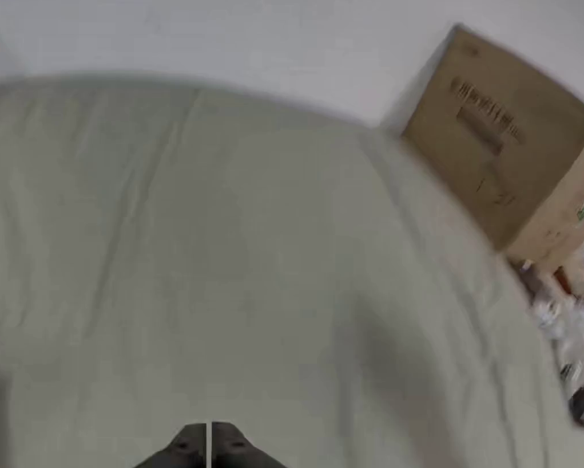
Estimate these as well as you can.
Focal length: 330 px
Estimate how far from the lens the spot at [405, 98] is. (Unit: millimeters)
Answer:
Around 1126 mm
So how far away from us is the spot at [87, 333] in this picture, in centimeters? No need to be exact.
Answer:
Around 25 cm
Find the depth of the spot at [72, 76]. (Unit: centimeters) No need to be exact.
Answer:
Around 70 cm
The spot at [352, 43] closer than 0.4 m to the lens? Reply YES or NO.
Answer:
NO
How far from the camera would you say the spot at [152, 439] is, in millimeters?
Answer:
Around 210 mm
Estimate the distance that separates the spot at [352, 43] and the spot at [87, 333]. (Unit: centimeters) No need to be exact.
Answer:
Around 105 cm
